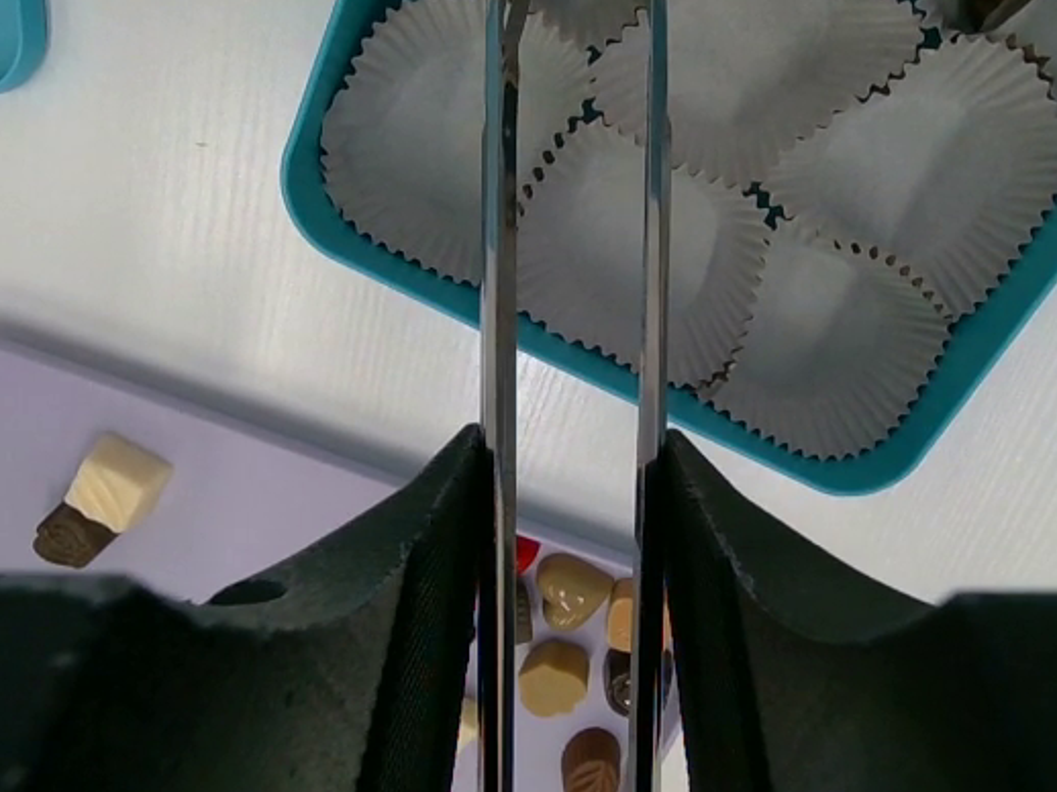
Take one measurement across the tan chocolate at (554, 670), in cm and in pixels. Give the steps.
Actual size: about 2.8 cm
Opposite edges: (554, 639), (554, 715)
Size in pixels = 715 - 639 = 76 px
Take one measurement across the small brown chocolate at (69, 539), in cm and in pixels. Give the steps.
Actual size: about 2.1 cm
Opposite edges: (42, 524), (95, 554)
Size in pixels = sqrt((95 - 42)^2 + (554 - 524)^2) = 61 px
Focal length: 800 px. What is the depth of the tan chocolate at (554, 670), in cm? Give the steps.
Depth = focal length * actual size / size in pixels = 800 * 2.8 / 76 = 29.5 cm
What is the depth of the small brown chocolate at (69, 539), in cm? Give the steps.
Depth = focal length * actual size / size in pixels = 800 * 2.1 / 61 = 27.5 cm
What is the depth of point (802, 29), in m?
0.222
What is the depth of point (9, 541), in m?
0.303
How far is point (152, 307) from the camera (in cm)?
26.8
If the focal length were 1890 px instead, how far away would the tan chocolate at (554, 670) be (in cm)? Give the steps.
Depth = focal length * actual size / size in pixels = 1890 * 2.8 / 76 = 69.6 cm
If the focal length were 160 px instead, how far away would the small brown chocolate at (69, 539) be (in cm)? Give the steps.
Depth = focal length * actual size / size in pixels = 160 * 2.1 / 61 = 5.5 cm
